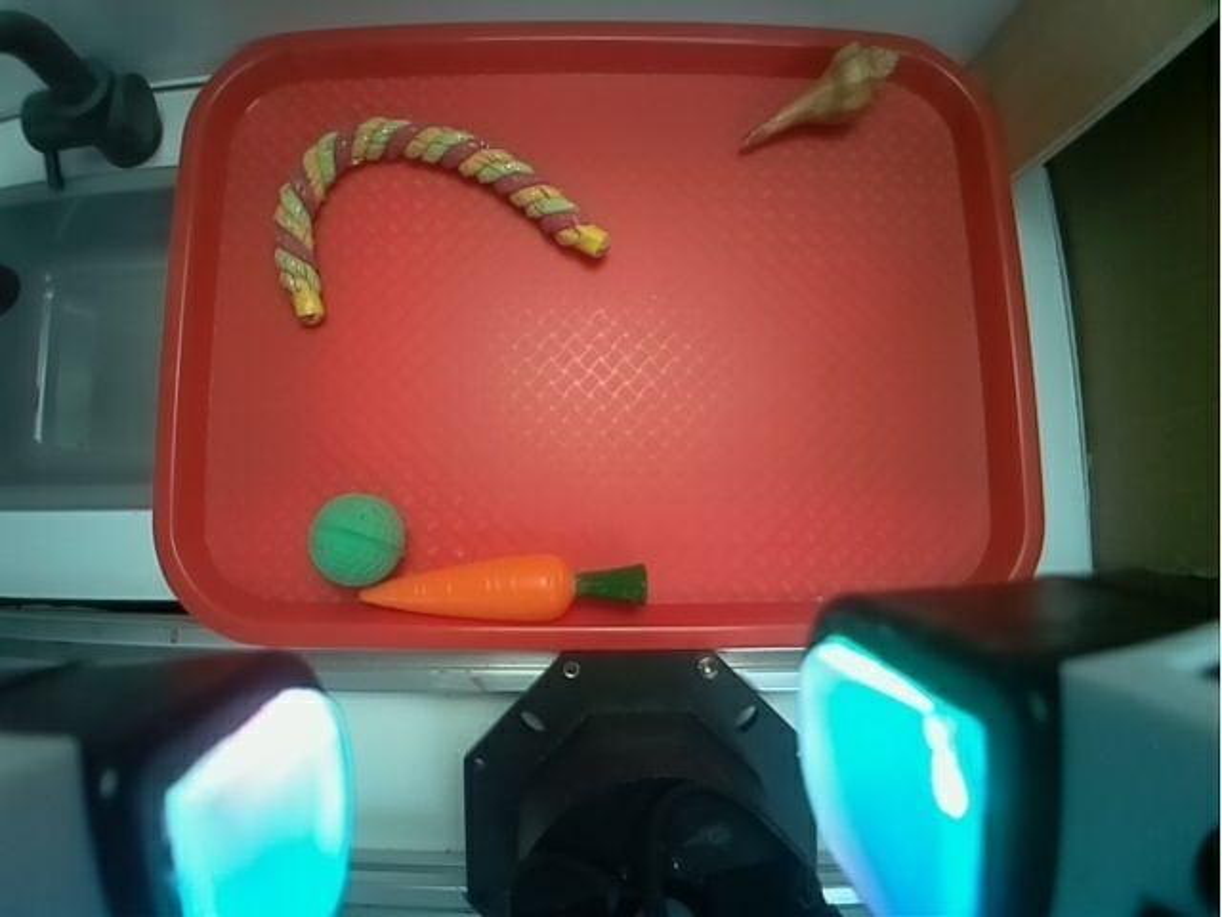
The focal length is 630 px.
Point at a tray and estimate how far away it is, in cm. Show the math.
Position in the image: (764, 383)
Endpoints: (165, 338), (1026, 338)
Size in pixels = 1026 - 165 = 861 px
Physical size: about 41.4 cm
Depth = focal length * physical size / size in pixels = 630 * 41.4 / 861 = 30.3 cm
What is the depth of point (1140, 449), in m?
0.284
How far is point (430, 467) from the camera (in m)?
0.294
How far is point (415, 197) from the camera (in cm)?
30.5
